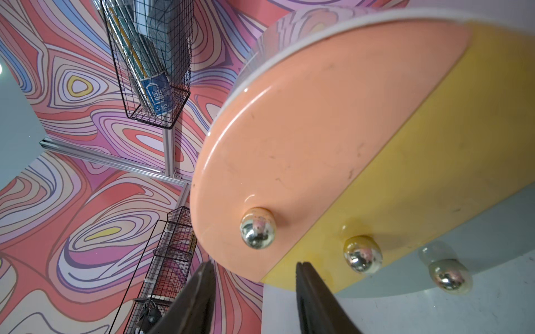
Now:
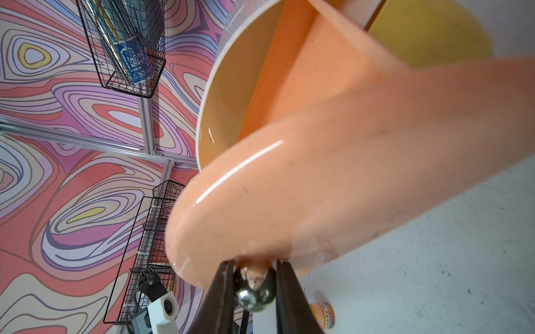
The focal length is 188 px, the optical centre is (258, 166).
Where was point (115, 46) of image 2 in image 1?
[142, 82]
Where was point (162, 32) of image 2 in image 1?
[187, 68]
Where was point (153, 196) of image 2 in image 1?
[167, 220]
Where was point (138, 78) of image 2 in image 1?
[161, 110]
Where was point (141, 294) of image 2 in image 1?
[140, 331]
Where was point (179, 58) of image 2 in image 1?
[204, 90]
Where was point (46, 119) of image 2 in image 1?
[83, 140]
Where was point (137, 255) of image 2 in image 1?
[144, 282]
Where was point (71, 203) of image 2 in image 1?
[91, 220]
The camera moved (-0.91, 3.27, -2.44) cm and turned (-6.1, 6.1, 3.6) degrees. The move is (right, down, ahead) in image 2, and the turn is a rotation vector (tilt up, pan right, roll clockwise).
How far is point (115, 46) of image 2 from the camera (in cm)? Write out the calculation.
In image 1: (142, 82)
Lens distortion: small, but non-square pixels can throw off triangulation
Depth ≈ 33.4 cm
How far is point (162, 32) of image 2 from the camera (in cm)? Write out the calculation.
In image 1: (187, 68)
Lens distortion: small, but non-square pixels can throw off triangulation
Depth ≈ 41.1 cm
